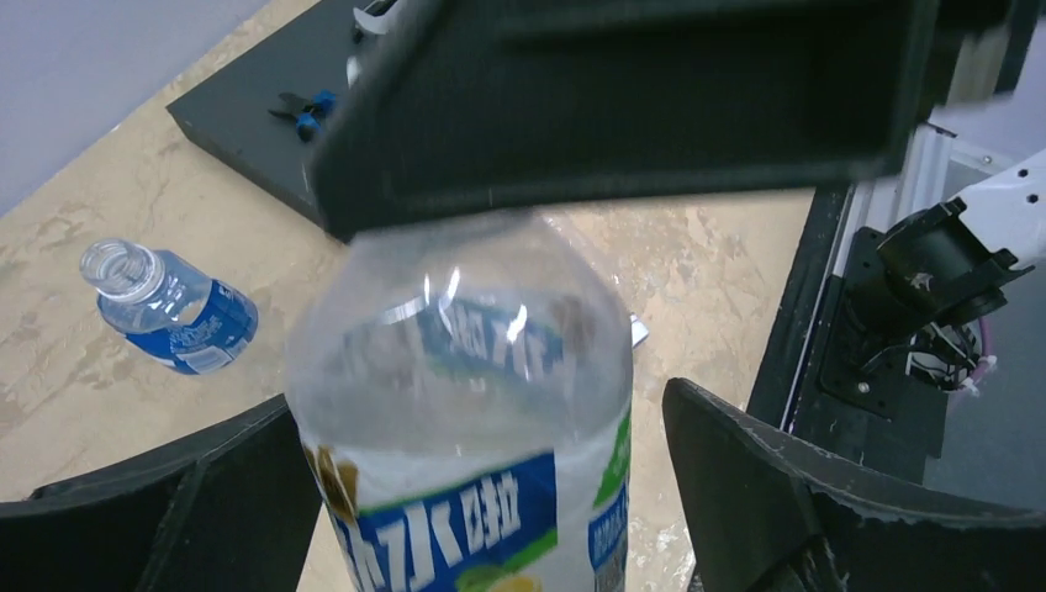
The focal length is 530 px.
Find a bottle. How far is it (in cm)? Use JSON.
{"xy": [179, 313], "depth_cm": 29.7}
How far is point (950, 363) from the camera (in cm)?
48.6
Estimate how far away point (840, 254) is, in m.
0.551
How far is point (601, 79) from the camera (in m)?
0.072
